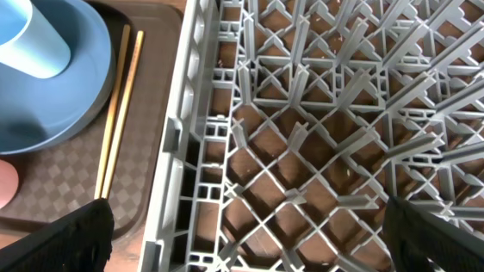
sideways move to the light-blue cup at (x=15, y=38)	left by 22.3 cm
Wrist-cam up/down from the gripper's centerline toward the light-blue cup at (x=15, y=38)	up
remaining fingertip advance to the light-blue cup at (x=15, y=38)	20.6 cm
